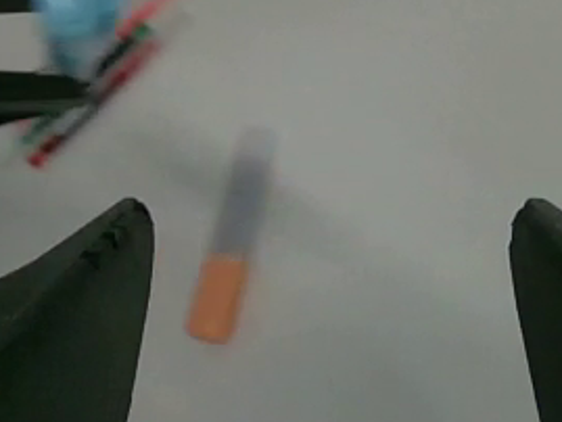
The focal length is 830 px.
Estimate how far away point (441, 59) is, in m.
0.443
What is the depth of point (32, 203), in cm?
51.4
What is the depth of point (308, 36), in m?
0.482
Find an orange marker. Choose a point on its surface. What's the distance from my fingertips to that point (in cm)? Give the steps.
Where the fingertips would meet: at (331, 220), depth ≈ 14.9 cm
Orange marker: at (218, 295), depth ≈ 42.7 cm
Forward = object depth − fingertip depth = 42.7 − 14.9 = 27.8 cm
Right of the fingertips ≈ -6.3 cm
Down from the fingertips ≈ 8.3 cm
Straight-line distance = √(forward² + right² + down²) = √(27.8² + (-6.3)² + 8.3²) = 29.7 cm
